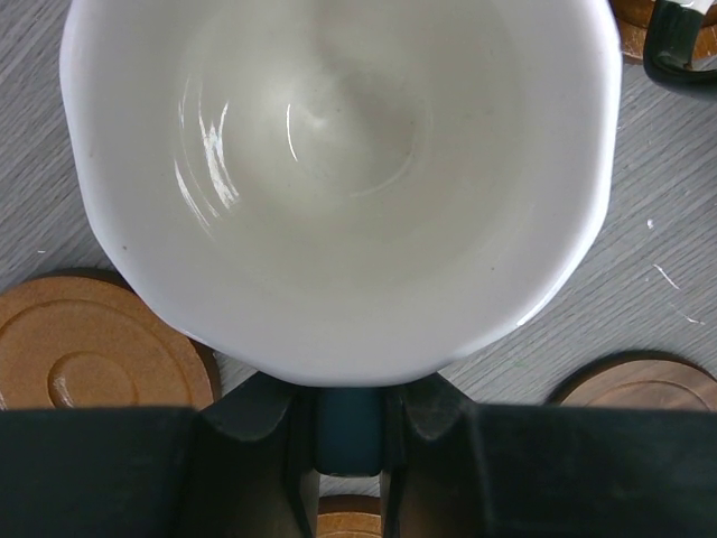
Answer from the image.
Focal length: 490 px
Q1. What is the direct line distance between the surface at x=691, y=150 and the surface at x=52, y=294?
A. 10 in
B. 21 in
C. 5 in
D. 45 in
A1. A

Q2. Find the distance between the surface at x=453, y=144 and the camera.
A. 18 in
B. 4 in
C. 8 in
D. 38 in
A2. B

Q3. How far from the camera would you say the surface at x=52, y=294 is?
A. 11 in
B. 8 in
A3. B

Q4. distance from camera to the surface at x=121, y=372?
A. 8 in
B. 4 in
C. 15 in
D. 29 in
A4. A

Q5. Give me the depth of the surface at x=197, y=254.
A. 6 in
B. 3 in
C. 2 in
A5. B

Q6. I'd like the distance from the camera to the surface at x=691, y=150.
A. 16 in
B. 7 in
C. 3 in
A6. B

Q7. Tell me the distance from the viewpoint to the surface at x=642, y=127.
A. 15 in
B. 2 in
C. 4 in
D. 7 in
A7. D

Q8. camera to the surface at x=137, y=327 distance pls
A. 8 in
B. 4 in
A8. A

